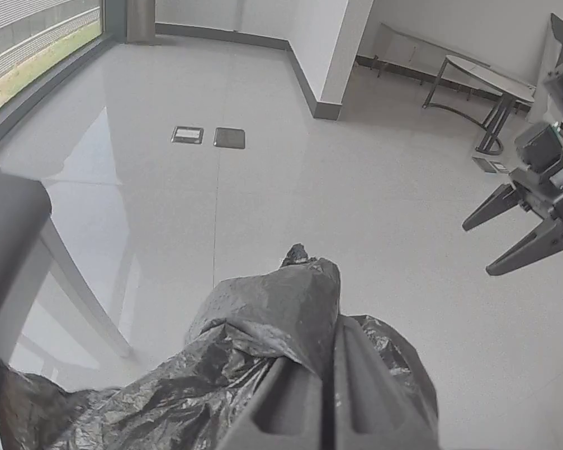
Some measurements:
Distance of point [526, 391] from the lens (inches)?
Estimated at 23.2 inches.

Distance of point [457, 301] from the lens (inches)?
Estimated at 30.6 inches.

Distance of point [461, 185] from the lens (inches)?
Estimated at 48.1 inches.

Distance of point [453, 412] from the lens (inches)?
Estimated at 22.2 inches.

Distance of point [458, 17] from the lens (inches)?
Estimated at 73.4 inches.

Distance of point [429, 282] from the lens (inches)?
Estimated at 32.2 inches.

